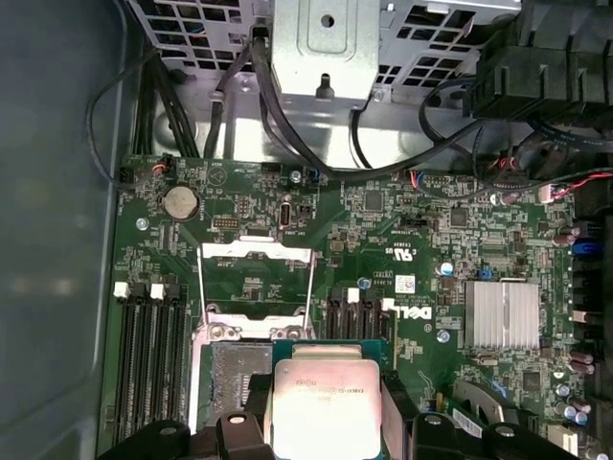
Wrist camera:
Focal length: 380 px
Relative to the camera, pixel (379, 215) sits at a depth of 249 mm.
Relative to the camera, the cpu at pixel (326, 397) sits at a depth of 148 mm.
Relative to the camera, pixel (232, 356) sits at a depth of 230 mm.
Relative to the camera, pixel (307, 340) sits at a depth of 159 mm.
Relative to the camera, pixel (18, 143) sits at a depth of 148 mm.
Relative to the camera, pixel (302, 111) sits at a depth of 266 mm.
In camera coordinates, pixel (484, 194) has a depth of 256 mm.
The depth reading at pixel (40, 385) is 170 mm.
